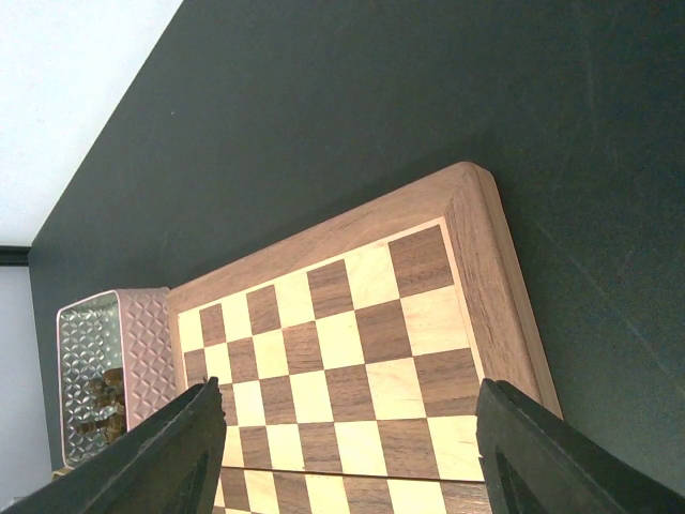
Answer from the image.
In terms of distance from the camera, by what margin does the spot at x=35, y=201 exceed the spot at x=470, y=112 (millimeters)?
464
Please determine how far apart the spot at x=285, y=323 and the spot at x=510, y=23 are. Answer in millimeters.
208
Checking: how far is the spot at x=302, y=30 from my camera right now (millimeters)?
300
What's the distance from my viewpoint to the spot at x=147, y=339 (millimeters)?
378
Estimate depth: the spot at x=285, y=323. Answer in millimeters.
269
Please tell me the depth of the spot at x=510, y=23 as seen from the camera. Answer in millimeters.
206
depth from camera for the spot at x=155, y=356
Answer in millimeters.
381
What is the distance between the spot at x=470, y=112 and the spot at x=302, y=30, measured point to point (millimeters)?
154
